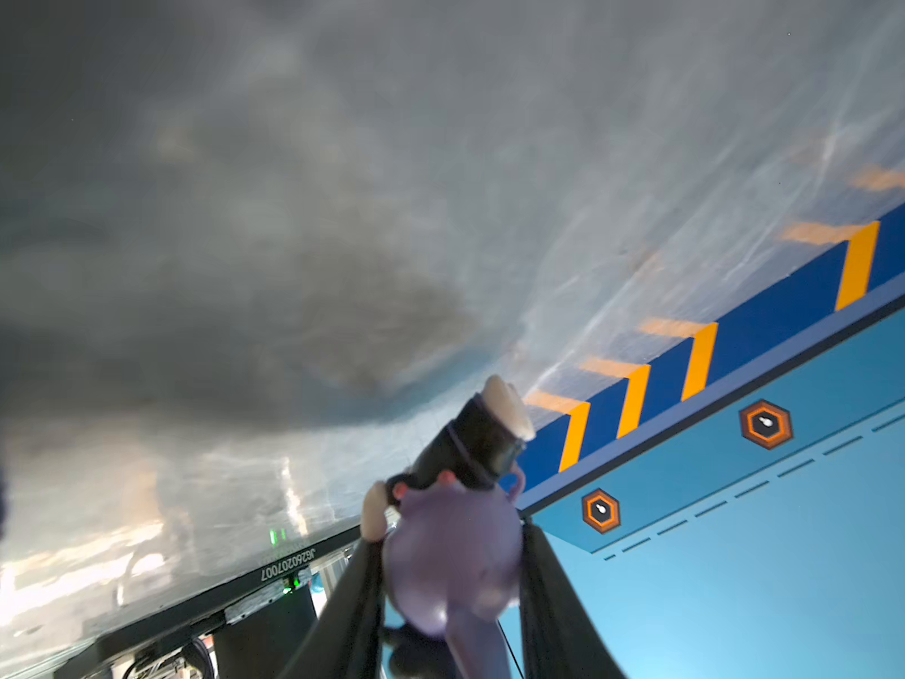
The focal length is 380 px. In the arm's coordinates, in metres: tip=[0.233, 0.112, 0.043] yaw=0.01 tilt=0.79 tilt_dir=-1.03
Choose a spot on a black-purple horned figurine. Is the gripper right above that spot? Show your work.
Black-purple horned figurine: at (459, 562)
Spot straight below the gripper: (401, 418)
Error right in the picture ≈ 0.000 m
Error up in the picture ≈ 0.021 m (measured parallel to the ground, though from here the point appears below the landing spot)
Picture right, in the arm's axes = (cos(yaw), sin(yaw)) = (cos(0.01), sin(0.01)) = (1.000, 0.010)
Picture up, in the arm's axes = (-sin(yaw), cos(yaw)) = (-0.010, 1.000)
Move = error right × picture right + error up × picture up = 0.000 × (1.000, 0.010) + 0.021 × (-0.010, 1.000) = (0.000, 0.021) m
Goal = tip + move = (0.233, 0.112) + (0.000, 0.021) = (0.233, 0.133) m
Distance to move = √(0.000² + 0.021²) = 0.021 m
Lined up (within 0.02 m)? 0.021 ≥ 0.02, so no
